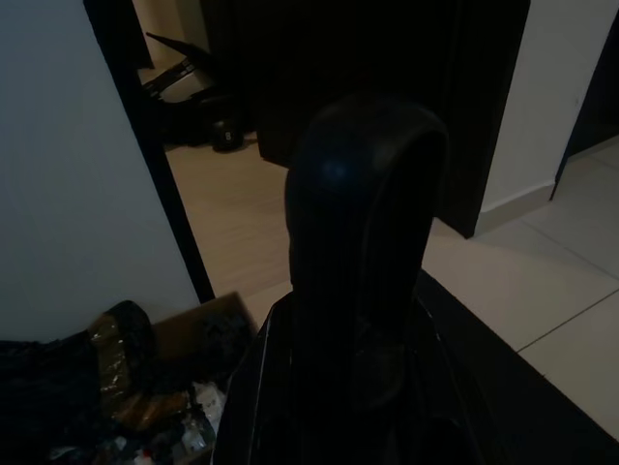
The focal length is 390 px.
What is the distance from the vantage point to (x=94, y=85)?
15.51 inches

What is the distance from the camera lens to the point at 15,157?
393 mm

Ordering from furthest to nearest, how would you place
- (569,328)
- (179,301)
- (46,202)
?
(569,328)
(179,301)
(46,202)

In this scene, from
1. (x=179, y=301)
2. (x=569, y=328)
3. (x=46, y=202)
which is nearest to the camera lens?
(x=46, y=202)

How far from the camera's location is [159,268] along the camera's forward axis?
1.767 feet

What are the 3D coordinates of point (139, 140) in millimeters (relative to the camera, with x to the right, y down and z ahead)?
(-184, -99, 439)

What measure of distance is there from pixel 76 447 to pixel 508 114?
37.18 inches

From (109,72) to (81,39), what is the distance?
3.5cm

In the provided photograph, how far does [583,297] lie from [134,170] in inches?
35.29

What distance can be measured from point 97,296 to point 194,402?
18.8cm

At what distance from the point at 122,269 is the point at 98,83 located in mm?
233

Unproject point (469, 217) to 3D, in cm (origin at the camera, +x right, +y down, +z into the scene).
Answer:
(39.0, -2.7, 91.7)

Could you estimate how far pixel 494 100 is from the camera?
80.6 cm

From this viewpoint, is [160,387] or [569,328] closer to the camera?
[160,387]

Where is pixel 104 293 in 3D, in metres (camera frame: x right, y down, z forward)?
(-0.263, 0.084, 0.517)

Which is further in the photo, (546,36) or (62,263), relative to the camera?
(546,36)

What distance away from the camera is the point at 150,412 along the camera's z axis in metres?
0.462

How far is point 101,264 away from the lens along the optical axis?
49.4 centimetres

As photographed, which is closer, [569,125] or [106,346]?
[106,346]

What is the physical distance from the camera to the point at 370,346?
69mm

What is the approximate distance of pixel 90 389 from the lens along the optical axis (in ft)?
1.529

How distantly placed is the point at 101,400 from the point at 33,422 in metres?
0.073

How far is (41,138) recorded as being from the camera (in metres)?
0.395
